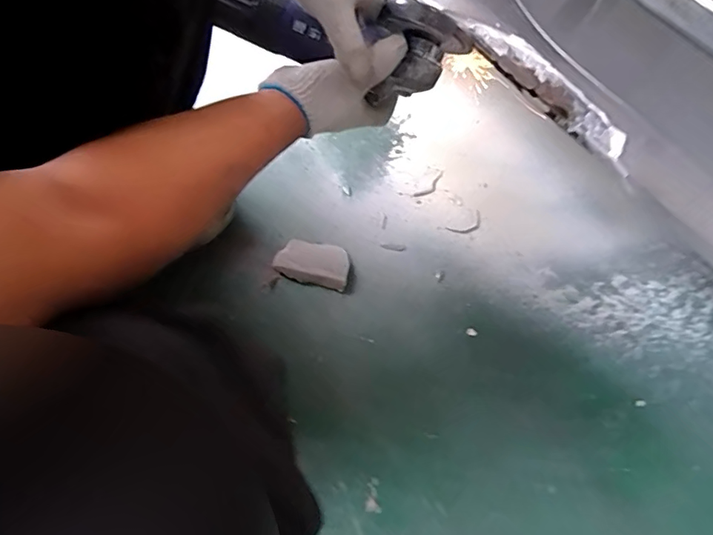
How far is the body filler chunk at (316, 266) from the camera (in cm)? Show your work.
Endpoints: (275, 255), (349, 273)
Real size ~ 10.7 cm
Size in the image = sqrt((349 - 275)**2 + (273 - 255)**2) = 76 px
Focal length ~ 480 px
Distance = focal length * real size / size in the image = 480 * 10.7 / 76 = 67.6 cm
